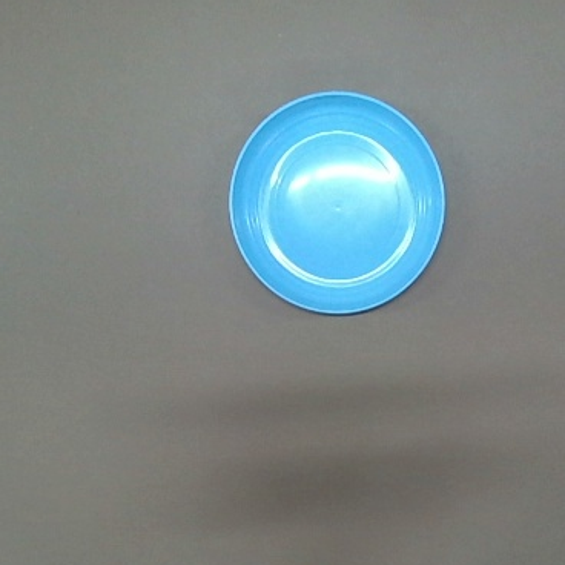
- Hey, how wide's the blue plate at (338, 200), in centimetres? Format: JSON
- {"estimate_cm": 20}
